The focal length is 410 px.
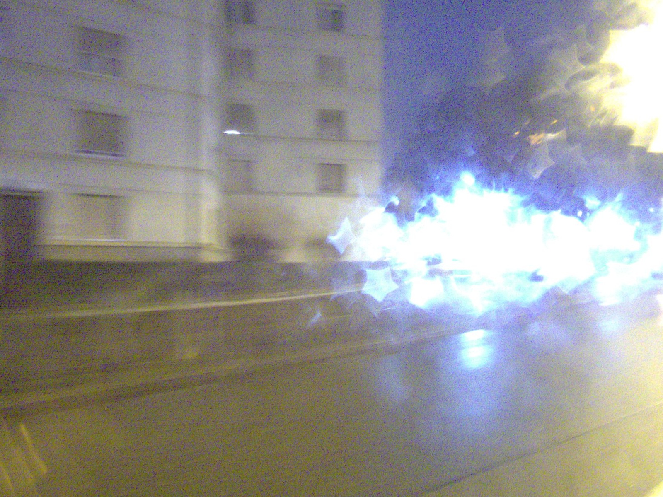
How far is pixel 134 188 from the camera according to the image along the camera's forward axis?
1637 centimetres

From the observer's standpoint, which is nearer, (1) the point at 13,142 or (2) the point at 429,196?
(1) the point at 13,142

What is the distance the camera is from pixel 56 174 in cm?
1522

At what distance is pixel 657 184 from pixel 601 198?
3685mm

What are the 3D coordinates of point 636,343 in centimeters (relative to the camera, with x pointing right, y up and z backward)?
(475, -143, -613)

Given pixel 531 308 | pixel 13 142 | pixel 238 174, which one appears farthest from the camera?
pixel 238 174

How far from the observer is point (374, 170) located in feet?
78.2

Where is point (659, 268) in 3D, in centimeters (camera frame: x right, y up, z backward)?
(2430, -143, -2907)

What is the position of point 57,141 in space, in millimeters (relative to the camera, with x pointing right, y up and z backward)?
(-9873, 3694, -15248)

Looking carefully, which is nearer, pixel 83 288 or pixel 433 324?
pixel 433 324

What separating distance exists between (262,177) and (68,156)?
9.58m

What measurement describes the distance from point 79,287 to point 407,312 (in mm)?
7393

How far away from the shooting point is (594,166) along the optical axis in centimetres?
3017

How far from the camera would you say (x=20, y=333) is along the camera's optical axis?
27.7 feet

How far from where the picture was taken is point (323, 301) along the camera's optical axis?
1198 cm

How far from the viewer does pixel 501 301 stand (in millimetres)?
11244

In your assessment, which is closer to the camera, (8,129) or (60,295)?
(60,295)

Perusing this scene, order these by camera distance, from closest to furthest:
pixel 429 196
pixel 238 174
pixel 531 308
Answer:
pixel 531 308 → pixel 238 174 → pixel 429 196

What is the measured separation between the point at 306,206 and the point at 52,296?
15.2 m

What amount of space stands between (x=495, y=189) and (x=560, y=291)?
36.4 meters

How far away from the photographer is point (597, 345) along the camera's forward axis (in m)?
6.31

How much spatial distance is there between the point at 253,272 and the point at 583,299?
10.1m

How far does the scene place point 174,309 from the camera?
10.5 metres
